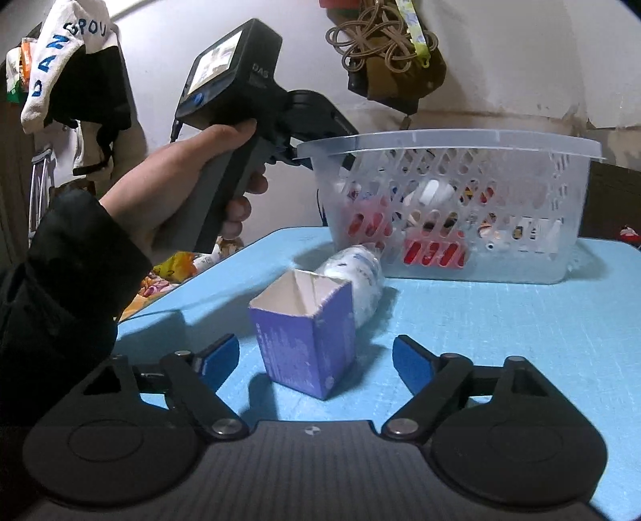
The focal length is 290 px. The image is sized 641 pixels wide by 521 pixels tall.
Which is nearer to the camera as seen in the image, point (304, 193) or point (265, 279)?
point (265, 279)

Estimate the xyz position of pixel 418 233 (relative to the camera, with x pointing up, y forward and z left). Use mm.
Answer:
(28, 242, -86)

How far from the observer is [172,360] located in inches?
3.45

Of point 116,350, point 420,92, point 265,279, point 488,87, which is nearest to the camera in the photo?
point 116,350

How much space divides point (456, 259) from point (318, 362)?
0.169 metres

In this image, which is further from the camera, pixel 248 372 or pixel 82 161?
pixel 82 161

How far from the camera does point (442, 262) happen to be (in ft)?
0.803

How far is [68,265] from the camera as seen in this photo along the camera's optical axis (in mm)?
124

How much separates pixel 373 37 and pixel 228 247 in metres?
0.848

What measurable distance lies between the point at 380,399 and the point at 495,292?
14.8 centimetres

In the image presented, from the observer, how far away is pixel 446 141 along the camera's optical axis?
189mm

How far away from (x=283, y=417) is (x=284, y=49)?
1077 millimetres

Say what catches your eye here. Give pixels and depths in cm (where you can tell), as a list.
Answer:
- open purple carton [309, 337]: 12.5 cm
- blue table [501, 341]: 16.1 cm
- basket [453, 140]: 18.7 cm
- white bottle [357, 277]

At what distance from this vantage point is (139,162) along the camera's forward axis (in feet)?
3.304

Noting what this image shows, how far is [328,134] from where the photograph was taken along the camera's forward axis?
236 mm

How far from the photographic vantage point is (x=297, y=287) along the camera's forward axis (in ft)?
0.497

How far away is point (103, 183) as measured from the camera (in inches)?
39.19

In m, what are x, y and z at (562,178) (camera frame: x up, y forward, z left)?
(0.068, 0.165, -0.192)
